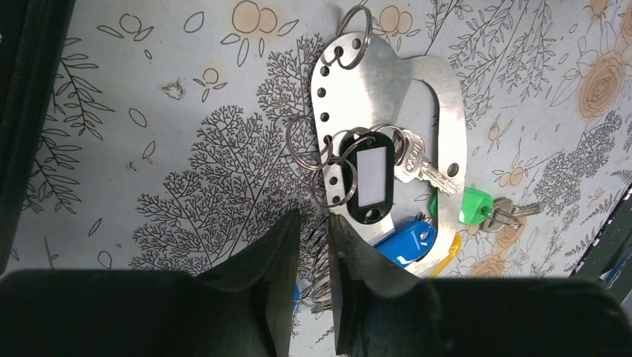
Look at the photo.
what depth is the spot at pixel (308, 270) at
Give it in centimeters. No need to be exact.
17 centimeters
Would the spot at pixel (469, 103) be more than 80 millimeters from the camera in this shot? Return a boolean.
true
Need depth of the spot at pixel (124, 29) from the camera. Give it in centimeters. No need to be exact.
10 centimeters
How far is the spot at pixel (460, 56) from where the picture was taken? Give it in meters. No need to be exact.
0.15 meters
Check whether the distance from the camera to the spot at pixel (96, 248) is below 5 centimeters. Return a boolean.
false
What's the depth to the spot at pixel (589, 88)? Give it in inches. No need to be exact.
8 inches
